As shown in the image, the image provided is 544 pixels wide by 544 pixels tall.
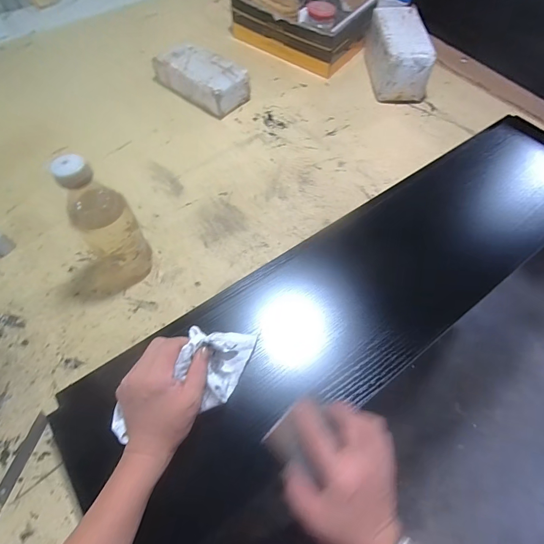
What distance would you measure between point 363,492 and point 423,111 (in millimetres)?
785

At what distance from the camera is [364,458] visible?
330mm

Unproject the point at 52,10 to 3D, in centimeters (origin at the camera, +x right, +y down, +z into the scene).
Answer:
(-65.5, -78.1, 99.6)

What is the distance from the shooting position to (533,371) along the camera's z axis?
4.423 feet

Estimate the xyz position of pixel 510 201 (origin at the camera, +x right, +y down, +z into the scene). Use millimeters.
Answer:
(406, -121, 570)

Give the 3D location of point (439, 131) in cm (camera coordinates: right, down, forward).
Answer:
(37.0, -31.0, 73.6)

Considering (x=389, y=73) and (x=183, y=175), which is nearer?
(x=183, y=175)

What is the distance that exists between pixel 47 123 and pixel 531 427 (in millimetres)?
1826

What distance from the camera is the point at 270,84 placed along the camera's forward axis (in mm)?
812

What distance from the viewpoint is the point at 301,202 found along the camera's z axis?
2.052ft

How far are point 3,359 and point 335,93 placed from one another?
83.8cm

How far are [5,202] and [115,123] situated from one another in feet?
0.905

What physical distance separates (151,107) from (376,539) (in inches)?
33.67

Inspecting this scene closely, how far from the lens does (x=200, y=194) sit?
25.03 inches

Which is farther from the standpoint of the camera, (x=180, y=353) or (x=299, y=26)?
(x=299, y=26)

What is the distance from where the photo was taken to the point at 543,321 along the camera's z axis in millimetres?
1554

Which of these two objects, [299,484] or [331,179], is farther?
[331,179]

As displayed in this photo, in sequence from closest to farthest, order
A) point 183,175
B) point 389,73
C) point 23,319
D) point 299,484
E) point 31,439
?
point 299,484
point 31,439
point 23,319
point 183,175
point 389,73

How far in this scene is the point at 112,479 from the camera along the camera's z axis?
0.328 m

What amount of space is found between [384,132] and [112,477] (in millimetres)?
758

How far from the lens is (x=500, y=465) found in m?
1.208

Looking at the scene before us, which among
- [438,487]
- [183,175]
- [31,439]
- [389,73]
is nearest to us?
[31,439]

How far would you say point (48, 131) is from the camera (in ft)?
2.365
